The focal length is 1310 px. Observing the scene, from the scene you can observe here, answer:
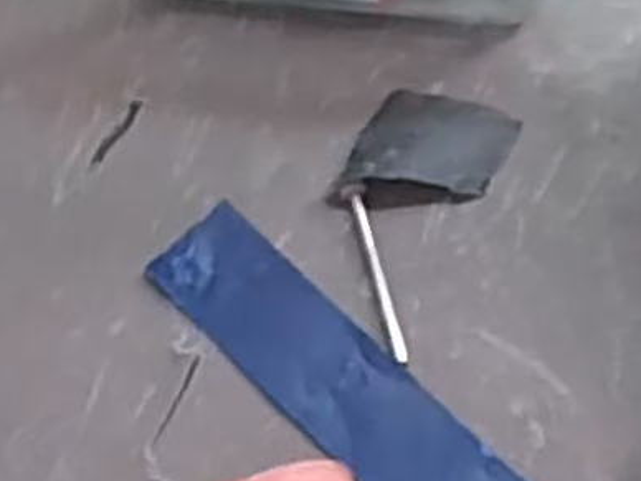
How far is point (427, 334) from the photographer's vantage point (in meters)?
0.240

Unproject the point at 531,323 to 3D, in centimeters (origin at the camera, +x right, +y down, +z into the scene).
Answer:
(3.9, 1.5, 24.1)

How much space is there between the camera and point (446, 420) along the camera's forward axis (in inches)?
9.09

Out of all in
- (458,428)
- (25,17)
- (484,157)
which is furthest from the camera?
(25,17)

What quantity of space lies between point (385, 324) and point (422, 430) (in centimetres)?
2.1

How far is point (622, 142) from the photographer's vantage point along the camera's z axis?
0.258m

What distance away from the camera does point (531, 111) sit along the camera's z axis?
0.264 meters

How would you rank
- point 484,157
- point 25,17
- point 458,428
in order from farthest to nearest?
point 25,17 > point 484,157 > point 458,428

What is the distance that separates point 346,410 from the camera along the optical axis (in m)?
0.234

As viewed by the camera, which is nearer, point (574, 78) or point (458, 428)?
point (458, 428)

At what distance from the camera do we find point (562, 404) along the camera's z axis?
0.762 feet

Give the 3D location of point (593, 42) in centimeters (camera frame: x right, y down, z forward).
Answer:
(5.7, -4.2, 27.2)

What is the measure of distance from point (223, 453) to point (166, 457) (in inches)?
0.40

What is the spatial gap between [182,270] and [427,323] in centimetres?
4.8

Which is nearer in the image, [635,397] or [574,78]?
[635,397]

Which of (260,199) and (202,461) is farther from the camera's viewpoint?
(260,199)

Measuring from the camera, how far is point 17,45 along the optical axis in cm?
28.7

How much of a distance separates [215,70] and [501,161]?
0.211ft

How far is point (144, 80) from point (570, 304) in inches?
3.98

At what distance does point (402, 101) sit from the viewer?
0.267 m

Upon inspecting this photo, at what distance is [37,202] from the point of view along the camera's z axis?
0.266 m

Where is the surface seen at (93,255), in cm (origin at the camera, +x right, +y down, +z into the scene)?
(-4.4, 0.3, 25.9)
